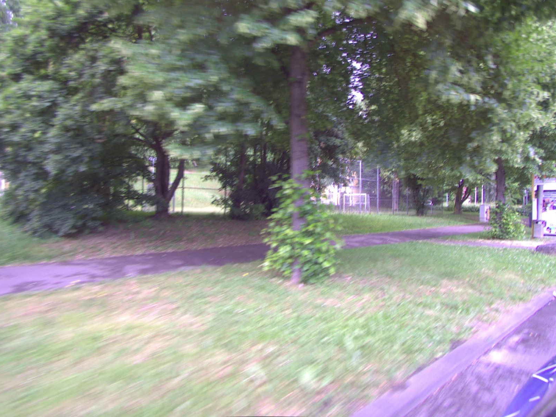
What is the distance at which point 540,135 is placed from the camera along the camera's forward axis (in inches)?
517

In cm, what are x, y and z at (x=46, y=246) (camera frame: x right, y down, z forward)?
(-620, 98, 903)

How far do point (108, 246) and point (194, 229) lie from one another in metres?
3.49

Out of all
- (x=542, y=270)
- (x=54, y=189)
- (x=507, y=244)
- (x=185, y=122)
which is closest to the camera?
(x=185, y=122)

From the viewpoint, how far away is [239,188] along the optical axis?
16076 millimetres

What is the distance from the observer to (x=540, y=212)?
1564 centimetres

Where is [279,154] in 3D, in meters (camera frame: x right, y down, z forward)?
(0.09, -2.52, 16.57)

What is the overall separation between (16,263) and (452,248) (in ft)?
38.6

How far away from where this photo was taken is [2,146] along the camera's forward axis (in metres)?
9.13

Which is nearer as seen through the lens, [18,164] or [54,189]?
[18,164]

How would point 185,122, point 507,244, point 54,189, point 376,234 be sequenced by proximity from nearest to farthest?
point 185,122
point 54,189
point 507,244
point 376,234

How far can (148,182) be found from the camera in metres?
13.1

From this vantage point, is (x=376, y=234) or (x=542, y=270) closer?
(x=542, y=270)

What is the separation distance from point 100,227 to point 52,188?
6.15ft

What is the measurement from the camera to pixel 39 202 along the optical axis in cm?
1046

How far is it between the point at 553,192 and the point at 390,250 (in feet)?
40.5

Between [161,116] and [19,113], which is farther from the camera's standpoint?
[19,113]

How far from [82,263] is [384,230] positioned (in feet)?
48.0

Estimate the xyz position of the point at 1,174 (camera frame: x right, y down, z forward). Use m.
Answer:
(-7.54, -0.88, 9.15)

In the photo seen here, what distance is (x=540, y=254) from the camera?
9.62 metres

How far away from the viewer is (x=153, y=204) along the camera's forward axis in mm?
13081

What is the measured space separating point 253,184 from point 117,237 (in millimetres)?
8392

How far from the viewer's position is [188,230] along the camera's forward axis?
12.5 metres
